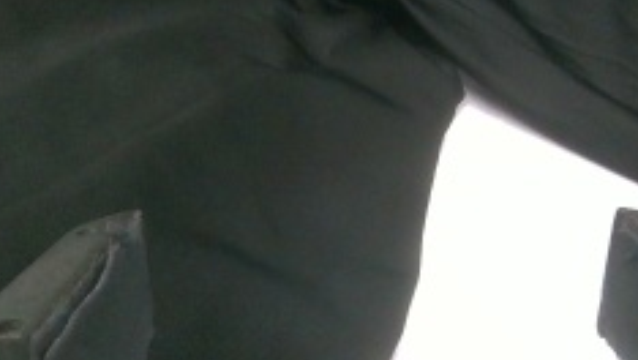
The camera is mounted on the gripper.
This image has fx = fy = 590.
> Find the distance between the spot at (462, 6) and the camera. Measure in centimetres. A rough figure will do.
Somewhere near 23 centimetres.
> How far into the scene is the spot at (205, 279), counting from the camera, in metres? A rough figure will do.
Estimated at 0.15 metres.
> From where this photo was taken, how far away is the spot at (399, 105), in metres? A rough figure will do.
That's 0.20 metres.
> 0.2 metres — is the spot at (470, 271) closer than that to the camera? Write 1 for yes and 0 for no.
1
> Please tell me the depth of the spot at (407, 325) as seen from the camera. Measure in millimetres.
Roughly 153 millimetres.
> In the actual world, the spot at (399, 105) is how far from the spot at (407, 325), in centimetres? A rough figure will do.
Close to 8 centimetres.
